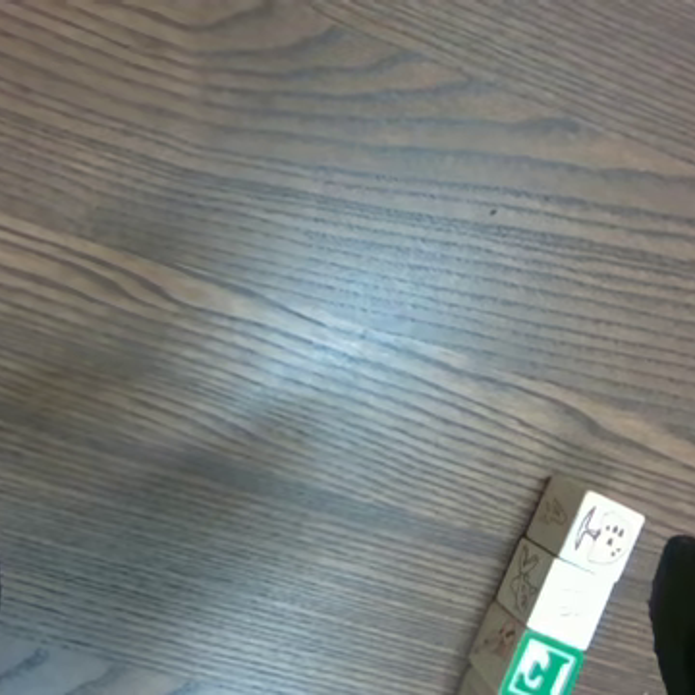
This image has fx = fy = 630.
Operator: sideways offset the green-printed block at (551,665) vs gripper
Report lengths in millimetres.
Robot: 97 mm to the right.
Operator: The green-printed block at (551,665): how far in front of the fingers, along the direction the hand points? Report lengths in millimetres.
Robot: 100 mm.
Operator: up or down, end-effector frame, gripper line to the green-printed block at (551,665), how far
Report lengths in millimetres.
Robot: 154 mm down.
